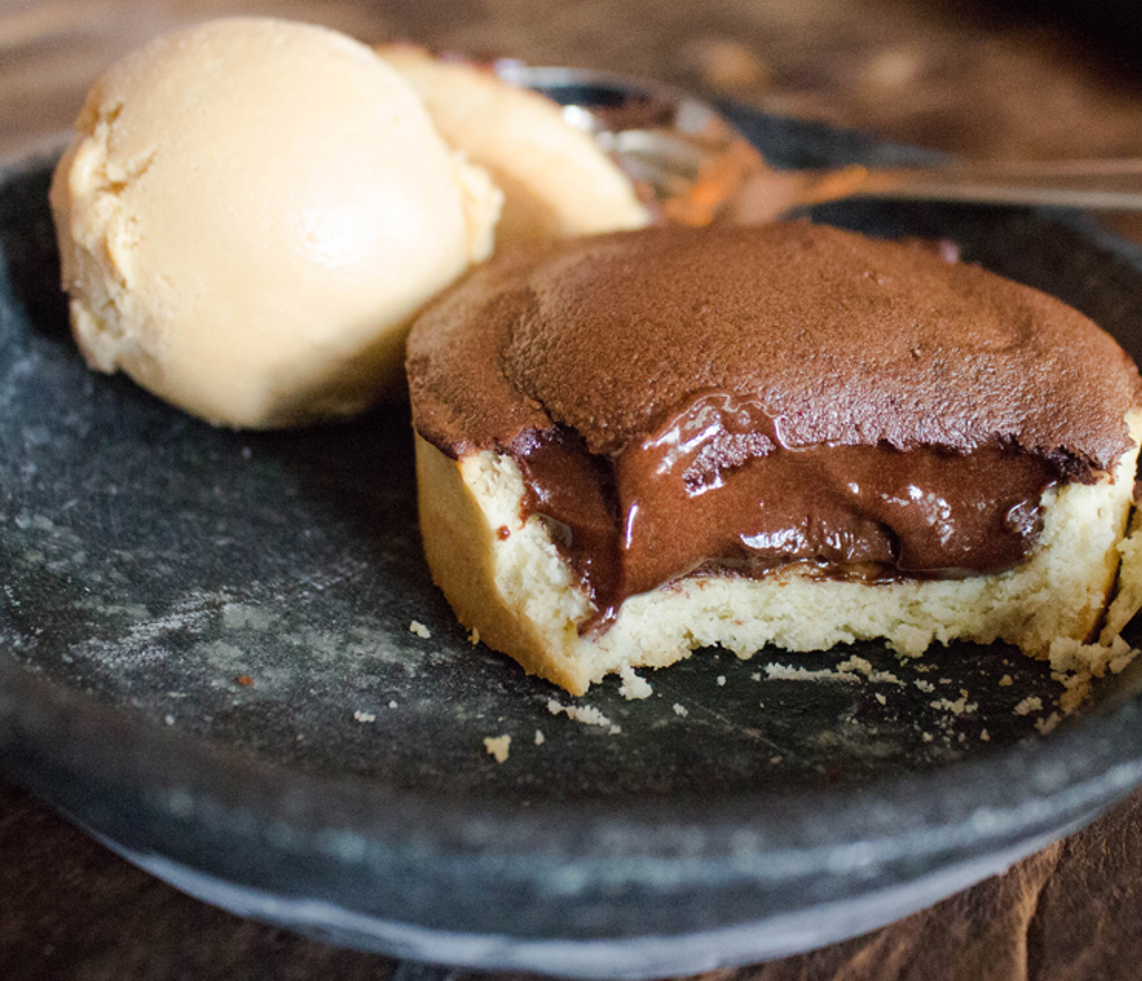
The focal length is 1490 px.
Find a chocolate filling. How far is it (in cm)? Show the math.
Pixel: (778, 503)
Edges: (523, 503), (1037, 508)
Span in the image = sqrt((1037 - 523)**2 + (508 - 503)**2) = 514 px
Physical span ~ 5.3 cm
Distance = focal length * physical span / span in the image = 1490 * 5.3 / 514 = 15.4 cm
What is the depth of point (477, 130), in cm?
20.8
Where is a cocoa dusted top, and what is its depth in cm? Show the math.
Pixel: (766, 346)
Edges: (414, 333), (1130, 364)
Span in the image = sqrt((1130 - 414)**2 + (364 - 333)**2) = 717 px
Physical span ~ 7.5 cm
Distance = focal length * physical span / span in the image = 1490 * 7.5 / 717 = 15.6 cm
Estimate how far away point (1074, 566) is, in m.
0.155
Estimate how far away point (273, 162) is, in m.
0.174
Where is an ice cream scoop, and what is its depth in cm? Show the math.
Pixel: (261, 222)
Edges: (57, 235), (499, 207)
Span in the image = sqrt((499 - 57)**2 + (235 - 207)**2) = 443 px
Physical span ~ 5.3 cm
Distance = focal length * physical span / span in the image = 1490 * 5.3 / 443 = 17.8 cm
